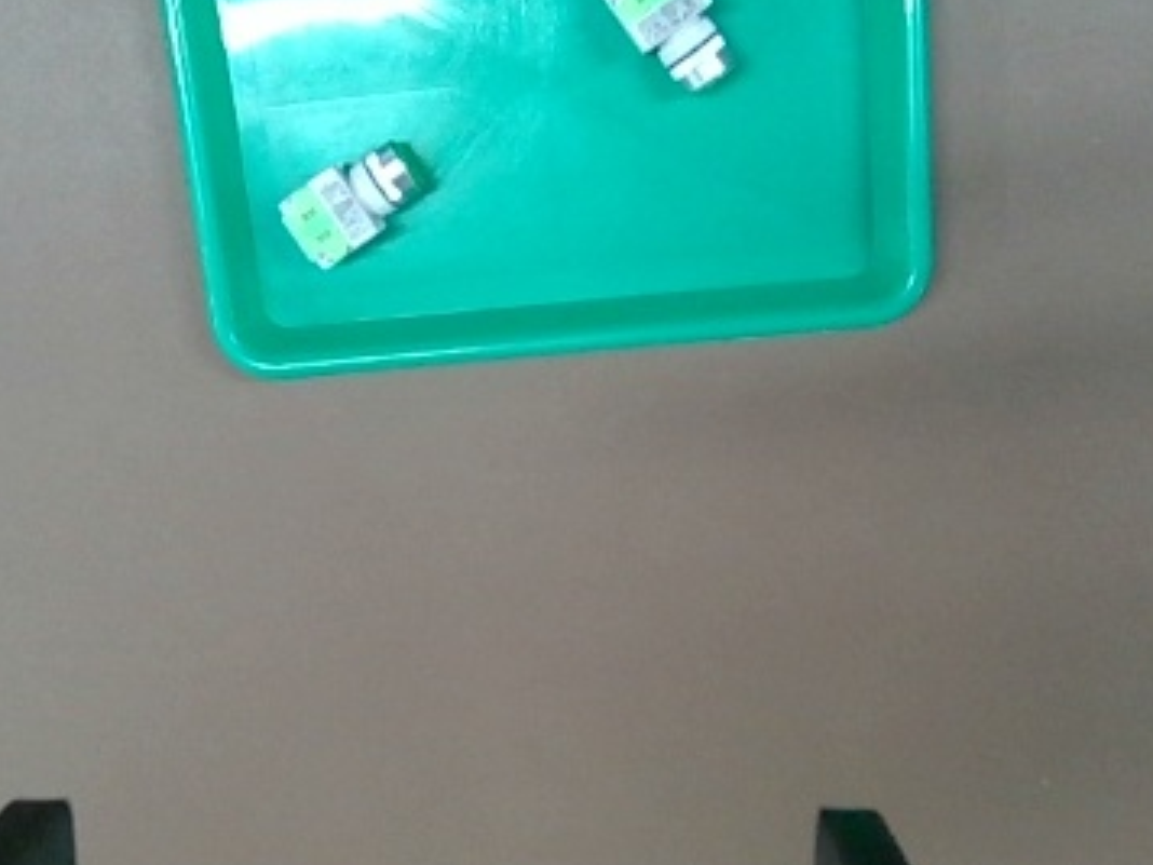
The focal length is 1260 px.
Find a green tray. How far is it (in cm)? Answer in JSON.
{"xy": [548, 299], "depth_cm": 61.1}
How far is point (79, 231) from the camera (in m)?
0.609
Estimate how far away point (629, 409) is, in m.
0.623
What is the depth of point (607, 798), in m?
0.678
